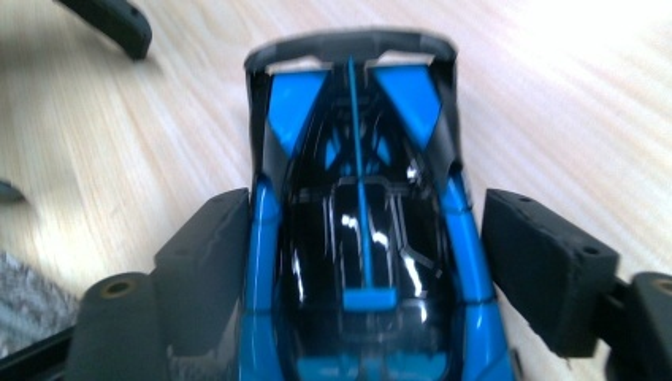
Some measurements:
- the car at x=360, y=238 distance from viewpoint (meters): 0.08
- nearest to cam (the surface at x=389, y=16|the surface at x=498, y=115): surface at x=498, y=115
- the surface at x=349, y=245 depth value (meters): 0.08
